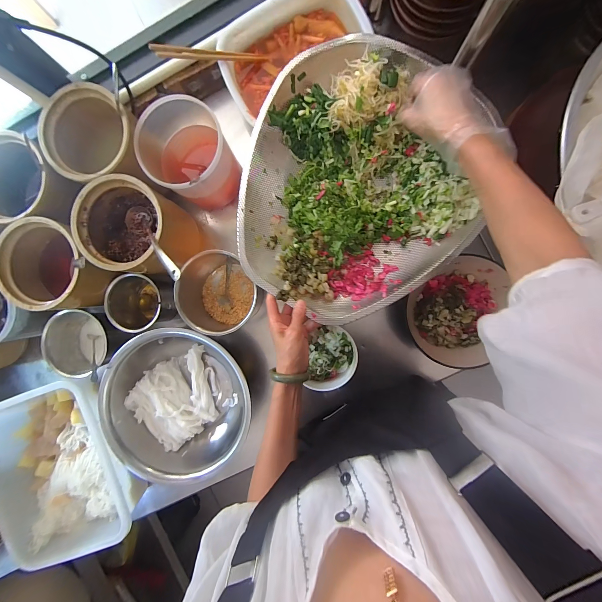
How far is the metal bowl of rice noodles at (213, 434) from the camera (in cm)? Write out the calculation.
Opposite edges: (174, 327), (174, 483)
Physical size: about 33.3 cm
Size in pixels = 483 - 327 = 156 px
Focal length: about 270 px
Distance = focal length * physical size / size in pixels = 270 * 33.3 / 156 = 57.6 cm
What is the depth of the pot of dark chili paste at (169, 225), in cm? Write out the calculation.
Opposite edges: (71, 232), (202, 233)
Physical size: about 25.6 cm
Size in pixels = sqrt((202 - 71)^2 + (233 - 232)^2) = 131 px
Distance = focal length * physical size / size in pixels = 270 * 25.6 / 131 = 52.8 cm
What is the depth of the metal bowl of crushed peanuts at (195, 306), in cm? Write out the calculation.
Opposite edges: (215, 249), (215, 336)
Physical size: about 18.0 cm
Size in pixels = 336 - 249 = 87 px
Distance = focal length * physical size / size in pixels = 270 * 18.0 / 87 = 55.9 cm
